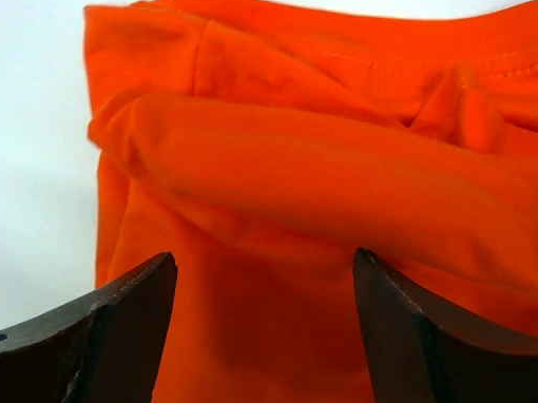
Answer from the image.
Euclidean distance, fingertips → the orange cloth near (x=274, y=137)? approx. 4.4 centimetres
